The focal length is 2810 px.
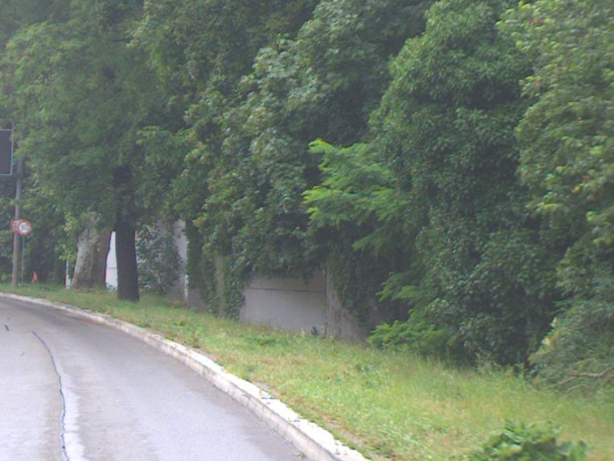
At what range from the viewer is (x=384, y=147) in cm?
4352

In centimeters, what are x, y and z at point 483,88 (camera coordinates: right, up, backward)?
(212, 170, -3403)

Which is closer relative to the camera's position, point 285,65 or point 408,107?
point 408,107

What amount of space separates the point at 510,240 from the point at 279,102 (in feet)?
37.8

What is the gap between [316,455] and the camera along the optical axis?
21.6 metres

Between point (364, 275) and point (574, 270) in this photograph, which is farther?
point (364, 275)

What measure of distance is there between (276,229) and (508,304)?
1495cm

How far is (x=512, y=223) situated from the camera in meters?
34.6

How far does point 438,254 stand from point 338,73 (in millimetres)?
3265

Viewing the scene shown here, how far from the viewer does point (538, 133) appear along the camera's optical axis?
3368 centimetres

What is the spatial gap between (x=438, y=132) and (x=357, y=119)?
36.6 ft

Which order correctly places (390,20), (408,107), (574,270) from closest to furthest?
(574,270)
(408,107)
(390,20)

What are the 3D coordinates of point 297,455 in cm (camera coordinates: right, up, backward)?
(-7, -172, -2153)

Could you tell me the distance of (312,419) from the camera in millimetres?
23926

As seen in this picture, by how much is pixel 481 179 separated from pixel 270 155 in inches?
615

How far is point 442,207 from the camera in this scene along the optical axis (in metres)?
40.8

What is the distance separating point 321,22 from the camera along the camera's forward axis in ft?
165

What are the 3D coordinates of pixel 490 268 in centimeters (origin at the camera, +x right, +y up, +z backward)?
(230, -48, -3539)

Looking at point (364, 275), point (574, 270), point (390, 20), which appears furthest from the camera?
point (364, 275)

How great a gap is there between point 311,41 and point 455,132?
12477mm

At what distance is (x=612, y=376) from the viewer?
2986 cm

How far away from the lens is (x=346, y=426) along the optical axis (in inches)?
903
